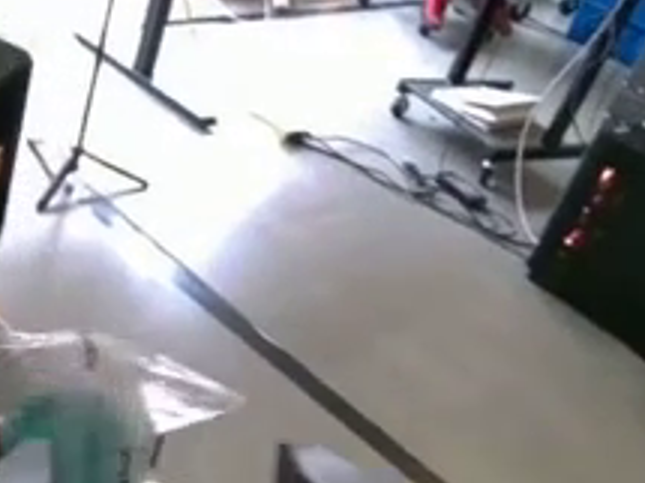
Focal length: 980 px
The distance between the lens and the surface at [130, 127] is 3.3 metres.
Looking at the surface at [157, 34] and the surface at [184, 235], what sits nearer the lens is the surface at [184, 235].
For the surface at [469, 475] versus the surface at [565, 100], closer to the camera is the surface at [469, 475].
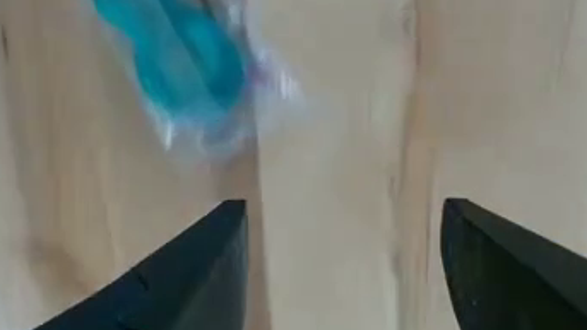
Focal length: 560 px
The distance between the lens and the surface at [462, 284] is 0.1 metres.
Looking at the surface at [161, 255] and the surface at [396, 221], what sits nearer the lens is the surface at [161, 255].
For the surface at [486, 262] versus the surface at [367, 195], closer to the camera is the surface at [486, 262].
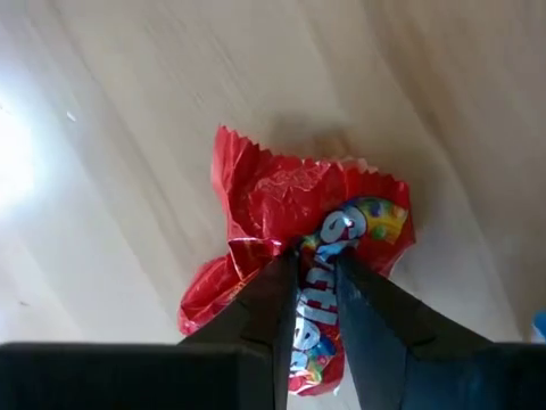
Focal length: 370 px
The distance between the lens and the surface at [257, 55] is 0.1 metres.
For the surface at [204, 78] versus the surface at [14, 114], closer to the camera is the surface at [204, 78].
